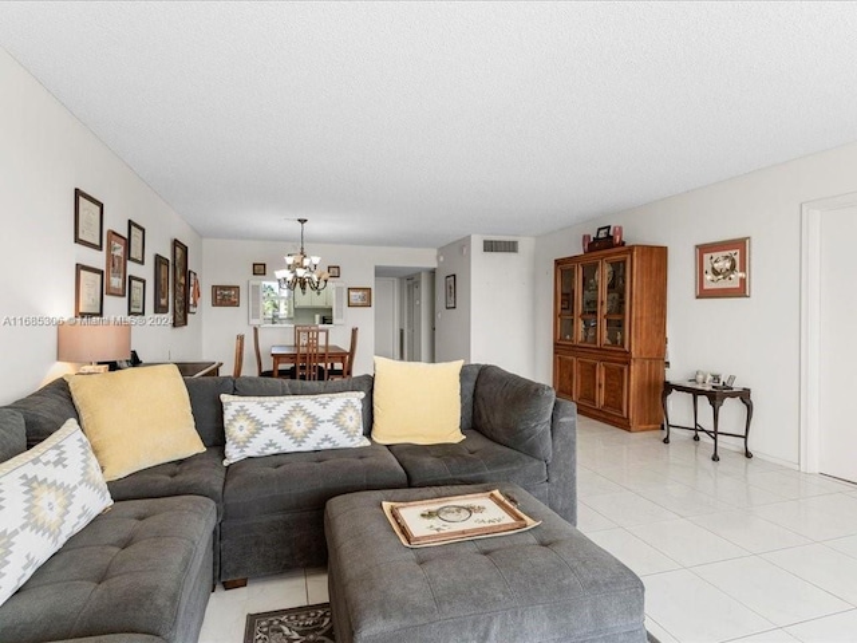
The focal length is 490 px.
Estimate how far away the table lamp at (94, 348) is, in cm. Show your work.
Edge pixels: (56, 345), (131, 345)
True size ≈ 37.9 cm
Size in the image = 131 - 56 = 75 px
Depth = focal length * true size / size in the image = 490 * 37.9 / 75 = 247.6 cm
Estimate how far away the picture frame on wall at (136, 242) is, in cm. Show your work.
Edge pixels: (136, 222), (136, 263)
True size ≈ 32.2 cm
Size in the image = 263 - 222 = 41 px
Depth = focal length * true size / size in the image = 490 * 32.2 / 41 = 384.8 cm
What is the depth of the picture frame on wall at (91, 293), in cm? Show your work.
Edge pixels: (89, 266), (88, 317)
True size ≈ 30.4 cm
Size in the image = sqrt((89 - 88)^2 + (317 - 266)^2) = 51 px
Depth = focal length * true size / size in the image = 490 * 30.4 / 51 = 292.1 cm
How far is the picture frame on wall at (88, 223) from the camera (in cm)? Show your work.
Edge pixels: (88, 194), (88, 247)
True size ≈ 32.0 cm
Size in the image = 247 - 194 = 53 px
Depth = focal length * true size / size in the image = 490 * 32.0 / 53 = 295.8 cm
